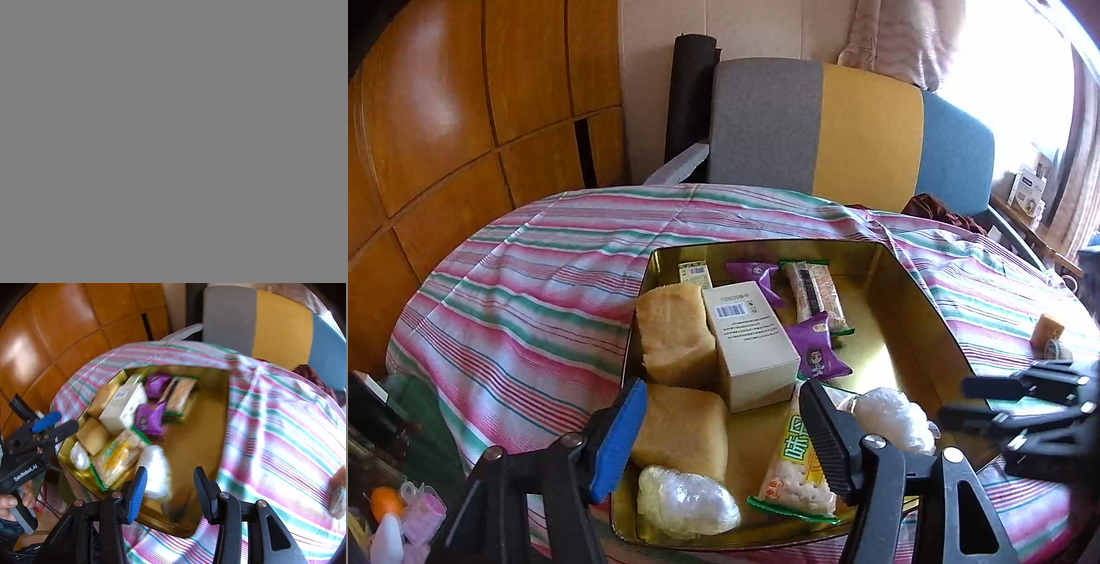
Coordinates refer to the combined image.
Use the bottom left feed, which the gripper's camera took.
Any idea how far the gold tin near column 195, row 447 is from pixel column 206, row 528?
127 millimetres
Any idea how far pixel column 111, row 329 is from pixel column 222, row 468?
1076 millimetres
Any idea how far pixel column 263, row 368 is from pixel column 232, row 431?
275 millimetres
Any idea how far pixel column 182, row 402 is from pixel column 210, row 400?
64 millimetres
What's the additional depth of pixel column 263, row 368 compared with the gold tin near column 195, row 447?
82 millimetres
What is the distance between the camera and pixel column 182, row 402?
241 millimetres
